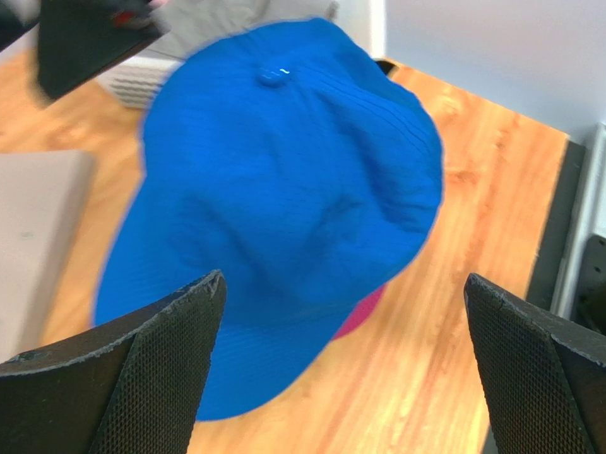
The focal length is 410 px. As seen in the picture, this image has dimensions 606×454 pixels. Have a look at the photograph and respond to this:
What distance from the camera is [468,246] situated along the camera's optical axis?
1.473 ft

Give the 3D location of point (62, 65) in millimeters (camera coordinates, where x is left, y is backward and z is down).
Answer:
(142, -259, -96)

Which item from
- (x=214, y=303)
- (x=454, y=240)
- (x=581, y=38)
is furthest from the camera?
(x=581, y=38)

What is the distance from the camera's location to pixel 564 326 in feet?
0.293

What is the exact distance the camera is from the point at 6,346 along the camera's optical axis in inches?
14.35

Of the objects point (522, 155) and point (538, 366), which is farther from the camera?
point (522, 155)

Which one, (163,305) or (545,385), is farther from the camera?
(163,305)

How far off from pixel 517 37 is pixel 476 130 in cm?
13.6

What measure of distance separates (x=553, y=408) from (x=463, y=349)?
13.26 inches

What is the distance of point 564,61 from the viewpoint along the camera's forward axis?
0.522 metres

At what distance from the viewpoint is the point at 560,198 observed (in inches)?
19.62

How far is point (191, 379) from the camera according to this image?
121mm

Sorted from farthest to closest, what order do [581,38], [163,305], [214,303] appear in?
[581,38], [214,303], [163,305]

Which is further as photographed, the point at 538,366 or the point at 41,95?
the point at 41,95

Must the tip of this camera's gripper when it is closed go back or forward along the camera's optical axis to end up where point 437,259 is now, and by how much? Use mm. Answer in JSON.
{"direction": "forward", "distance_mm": 291}

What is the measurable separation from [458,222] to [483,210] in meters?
0.039

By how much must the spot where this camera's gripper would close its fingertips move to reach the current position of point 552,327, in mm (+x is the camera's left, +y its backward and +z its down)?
(-42, 60, 3)

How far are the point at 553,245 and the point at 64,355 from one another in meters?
0.511

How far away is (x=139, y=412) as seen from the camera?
0.092 metres

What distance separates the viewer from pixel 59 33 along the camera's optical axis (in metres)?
0.253

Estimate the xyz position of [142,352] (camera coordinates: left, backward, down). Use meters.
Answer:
(0.035, -0.093, 0.028)

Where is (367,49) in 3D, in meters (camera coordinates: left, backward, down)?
(-0.076, -0.476, -0.208)

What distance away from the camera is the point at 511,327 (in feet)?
0.332

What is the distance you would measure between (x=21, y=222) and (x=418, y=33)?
55.2 cm

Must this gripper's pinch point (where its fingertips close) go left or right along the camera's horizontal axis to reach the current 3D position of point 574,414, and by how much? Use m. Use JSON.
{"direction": "right", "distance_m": 0.036}

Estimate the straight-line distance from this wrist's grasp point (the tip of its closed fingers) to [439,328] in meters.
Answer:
0.291

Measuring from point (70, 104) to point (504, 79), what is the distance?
586mm
